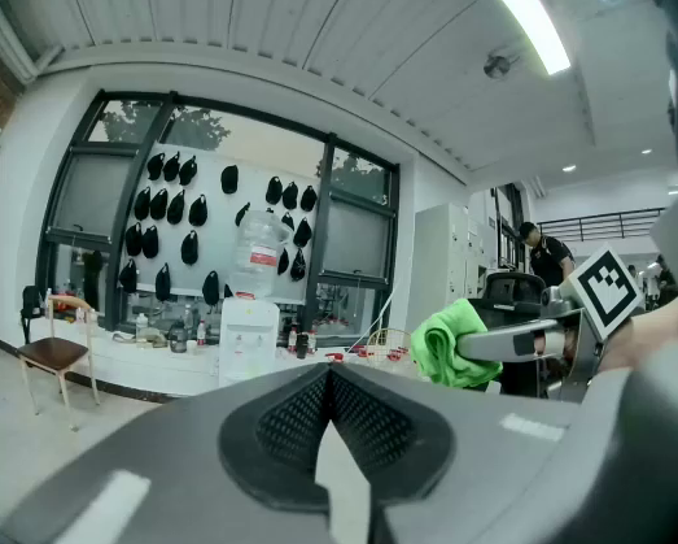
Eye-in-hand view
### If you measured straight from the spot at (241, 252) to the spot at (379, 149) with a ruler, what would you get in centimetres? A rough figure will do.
Approximately 199 centimeters

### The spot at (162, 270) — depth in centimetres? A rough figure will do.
Approximately 120 centimeters

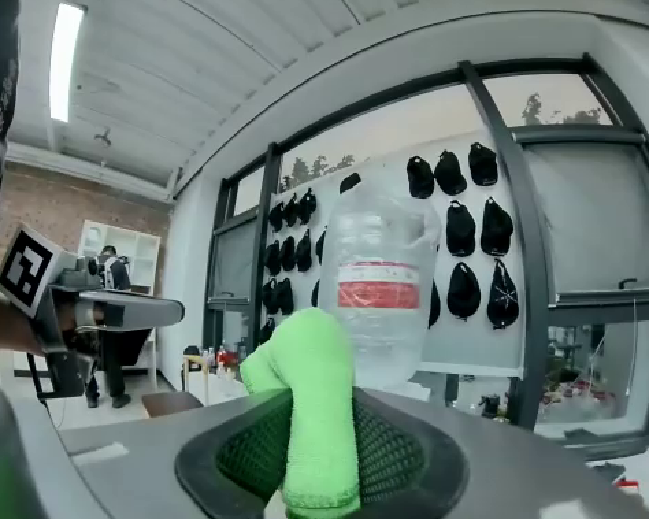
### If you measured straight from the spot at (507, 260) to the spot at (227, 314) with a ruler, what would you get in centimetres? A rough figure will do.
Approximately 228 centimeters

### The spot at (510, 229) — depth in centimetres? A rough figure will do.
Approximately 71 centimeters

